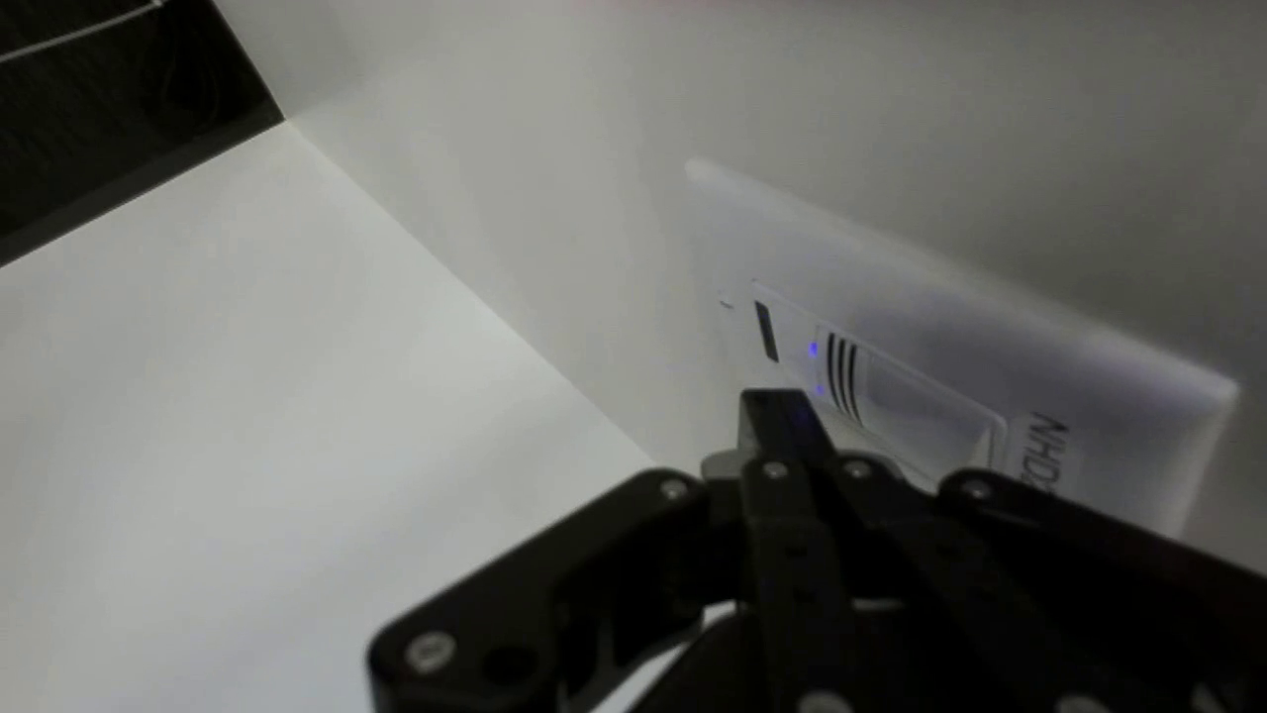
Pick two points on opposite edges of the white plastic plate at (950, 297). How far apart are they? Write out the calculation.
Actual span ≈ 12.3 cm
Edges: (697, 277), (1200, 480)
Apparent span = √((1200 − 697)² + (480 − 277)²) = 542 px
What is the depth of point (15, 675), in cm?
36.1
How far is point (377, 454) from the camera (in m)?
0.41
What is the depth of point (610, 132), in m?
0.20
